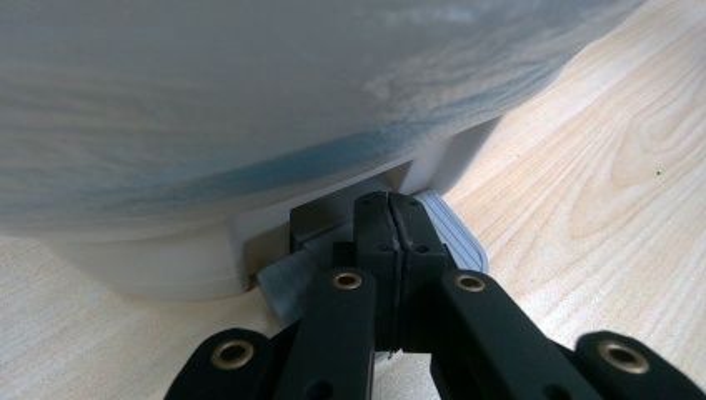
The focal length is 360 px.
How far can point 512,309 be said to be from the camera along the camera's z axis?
6.0 cm

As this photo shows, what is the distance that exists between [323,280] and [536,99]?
177mm

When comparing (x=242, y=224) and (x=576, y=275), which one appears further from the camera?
(x=576, y=275)

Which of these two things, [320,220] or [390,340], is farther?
[320,220]

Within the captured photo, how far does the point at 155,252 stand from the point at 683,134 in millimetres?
250

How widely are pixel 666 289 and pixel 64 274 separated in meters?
0.206

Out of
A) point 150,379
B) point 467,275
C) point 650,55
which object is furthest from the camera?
point 650,55

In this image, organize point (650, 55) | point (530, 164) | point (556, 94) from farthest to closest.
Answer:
point (650, 55), point (556, 94), point (530, 164)

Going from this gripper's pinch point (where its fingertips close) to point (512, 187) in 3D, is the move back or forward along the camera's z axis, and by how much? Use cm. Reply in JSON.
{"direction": "forward", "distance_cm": 4.0}

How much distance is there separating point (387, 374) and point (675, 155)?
18.4 centimetres

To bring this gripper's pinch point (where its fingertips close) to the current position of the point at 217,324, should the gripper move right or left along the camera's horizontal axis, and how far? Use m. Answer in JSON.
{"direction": "left", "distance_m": 0.049}

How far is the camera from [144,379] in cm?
9.5

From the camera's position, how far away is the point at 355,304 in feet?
0.202

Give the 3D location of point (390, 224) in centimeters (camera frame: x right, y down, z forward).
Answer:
(0.9, 0.6, 8.6)

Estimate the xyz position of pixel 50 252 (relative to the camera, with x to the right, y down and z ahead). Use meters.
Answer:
(-0.093, 0.016, 0.111)

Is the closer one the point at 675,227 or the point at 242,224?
the point at 242,224

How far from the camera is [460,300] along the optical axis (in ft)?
0.204

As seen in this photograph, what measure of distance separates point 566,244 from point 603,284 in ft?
0.060

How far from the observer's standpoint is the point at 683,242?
14.7 cm

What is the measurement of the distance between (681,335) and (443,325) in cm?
11.3

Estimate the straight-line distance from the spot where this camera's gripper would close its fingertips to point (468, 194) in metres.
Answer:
0.052

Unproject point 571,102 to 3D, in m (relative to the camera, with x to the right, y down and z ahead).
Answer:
(0.119, -0.053, 0.195)

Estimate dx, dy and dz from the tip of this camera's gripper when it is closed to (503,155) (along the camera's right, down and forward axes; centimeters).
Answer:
(5.9, -2.8, 5.1)

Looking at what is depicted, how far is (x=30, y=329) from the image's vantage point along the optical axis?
9.8 cm

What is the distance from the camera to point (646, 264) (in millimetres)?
139

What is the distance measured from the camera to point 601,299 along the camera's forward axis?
12.8cm

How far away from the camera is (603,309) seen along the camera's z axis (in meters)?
0.125
